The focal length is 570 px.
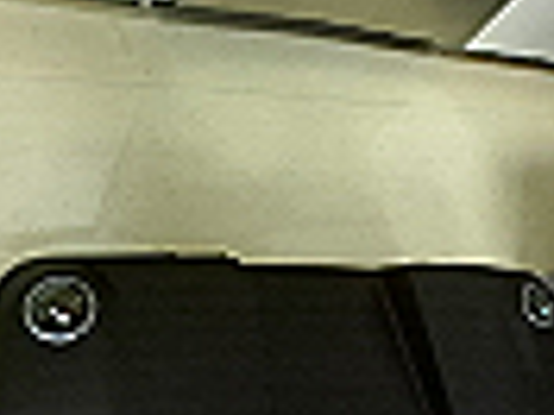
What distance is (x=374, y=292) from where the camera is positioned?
670mm

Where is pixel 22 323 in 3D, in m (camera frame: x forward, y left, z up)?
(0.478, 0.204, -0.094)

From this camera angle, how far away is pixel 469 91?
1352 mm

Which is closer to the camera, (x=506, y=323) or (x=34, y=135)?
(x=506, y=323)

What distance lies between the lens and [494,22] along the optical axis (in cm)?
118.9

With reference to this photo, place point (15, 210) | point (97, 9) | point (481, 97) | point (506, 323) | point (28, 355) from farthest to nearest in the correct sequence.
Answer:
1. point (481, 97)
2. point (97, 9)
3. point (15, 210)
4. point (506, 323)
5. point (28, 355)

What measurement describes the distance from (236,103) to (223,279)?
554mm

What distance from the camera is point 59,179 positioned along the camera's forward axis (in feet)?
2.813

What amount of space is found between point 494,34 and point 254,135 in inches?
24.11

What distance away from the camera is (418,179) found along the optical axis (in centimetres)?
114.9

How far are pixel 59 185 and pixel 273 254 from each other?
1.107 ft

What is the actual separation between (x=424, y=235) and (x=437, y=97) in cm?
37.7

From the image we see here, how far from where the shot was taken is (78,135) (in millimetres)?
899

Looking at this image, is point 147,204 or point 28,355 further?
point 147,204

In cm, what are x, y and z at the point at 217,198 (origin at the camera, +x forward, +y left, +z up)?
(94.6, 9.6, 1.5)

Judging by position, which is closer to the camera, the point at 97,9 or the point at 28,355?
the point at 28,355

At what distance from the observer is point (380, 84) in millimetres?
1230

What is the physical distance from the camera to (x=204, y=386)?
50.2cm

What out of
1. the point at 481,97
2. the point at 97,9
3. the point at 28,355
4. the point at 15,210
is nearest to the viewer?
the point at 28,355

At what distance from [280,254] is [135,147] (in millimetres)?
286

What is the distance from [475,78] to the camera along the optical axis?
1.386 meters

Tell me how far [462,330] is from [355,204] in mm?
454

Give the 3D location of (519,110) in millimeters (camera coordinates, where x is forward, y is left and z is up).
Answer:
(1408, -612, 247)
